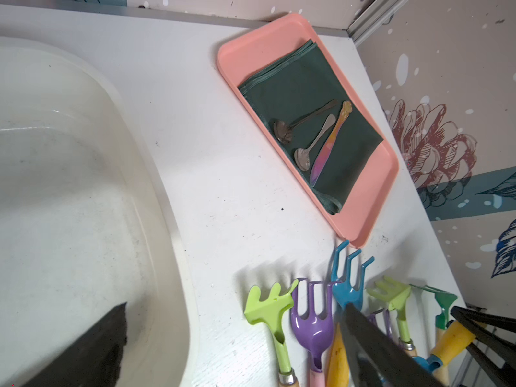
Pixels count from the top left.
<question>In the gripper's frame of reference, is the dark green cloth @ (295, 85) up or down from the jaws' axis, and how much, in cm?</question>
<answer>You'd move 6.8 cm up.</answer>
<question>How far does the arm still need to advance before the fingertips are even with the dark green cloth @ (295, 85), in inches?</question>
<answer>Something like 14.5 in.</answer>
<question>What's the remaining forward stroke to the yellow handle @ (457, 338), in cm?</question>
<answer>About 11.4 cm, forward only.</answer>
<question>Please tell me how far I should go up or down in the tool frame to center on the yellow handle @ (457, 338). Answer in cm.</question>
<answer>Shift 21.1 cm down.</answer>
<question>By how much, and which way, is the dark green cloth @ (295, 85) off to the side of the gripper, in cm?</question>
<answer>I'd say 11.0 cm to the right.</answer>
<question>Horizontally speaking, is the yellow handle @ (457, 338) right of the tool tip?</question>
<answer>yes</answer>
